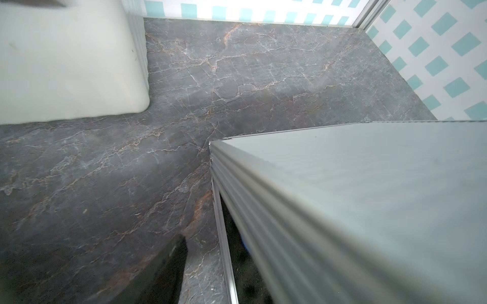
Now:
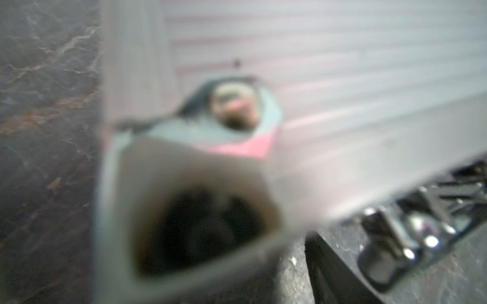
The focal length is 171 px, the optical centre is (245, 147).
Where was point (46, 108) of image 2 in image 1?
[135, 266]
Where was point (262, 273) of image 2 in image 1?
out of view
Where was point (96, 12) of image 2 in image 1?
[170, 180]
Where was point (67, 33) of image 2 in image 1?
[152, 200]
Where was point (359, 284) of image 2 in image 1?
on the gripper
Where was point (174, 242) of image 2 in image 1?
moved
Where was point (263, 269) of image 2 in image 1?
out of view
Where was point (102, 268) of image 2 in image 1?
out of view
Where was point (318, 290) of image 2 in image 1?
on the gripper
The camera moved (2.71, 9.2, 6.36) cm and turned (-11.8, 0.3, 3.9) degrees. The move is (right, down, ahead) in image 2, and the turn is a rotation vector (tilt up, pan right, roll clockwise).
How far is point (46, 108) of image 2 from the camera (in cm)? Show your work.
Same point in image 1: (135, 266)
Lens distortion: small, but non-square pixels can throw off triangulation
Depth by eye: about 10.0 cm
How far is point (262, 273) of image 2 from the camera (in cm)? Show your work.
Same point in image 1: out of view, so can't triangulate
Depth by eye: about 10.2 cm
